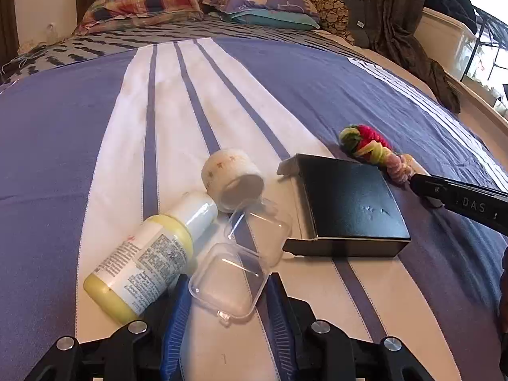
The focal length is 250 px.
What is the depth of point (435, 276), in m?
0.128
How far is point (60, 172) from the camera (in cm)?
17.4
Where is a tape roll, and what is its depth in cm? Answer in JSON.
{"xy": [232, 180], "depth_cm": 13.5}
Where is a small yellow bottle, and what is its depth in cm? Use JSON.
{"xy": [143, 265], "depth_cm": 9.9}
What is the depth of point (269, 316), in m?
0.115
